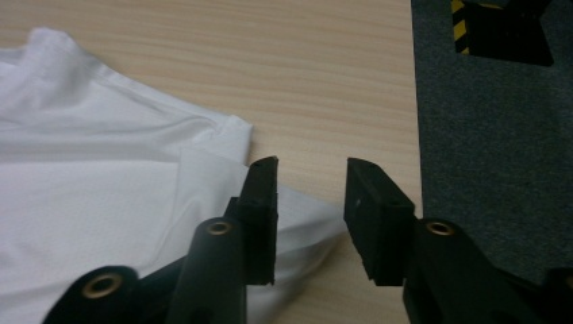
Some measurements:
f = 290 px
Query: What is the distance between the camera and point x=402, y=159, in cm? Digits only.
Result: 17.9
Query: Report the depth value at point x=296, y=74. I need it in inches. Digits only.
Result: 8.2
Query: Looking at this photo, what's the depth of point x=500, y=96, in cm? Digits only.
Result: 108.9
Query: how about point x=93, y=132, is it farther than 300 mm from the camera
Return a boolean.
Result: False
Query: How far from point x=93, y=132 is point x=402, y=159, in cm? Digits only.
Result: 19.2
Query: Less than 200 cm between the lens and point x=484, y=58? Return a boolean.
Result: True
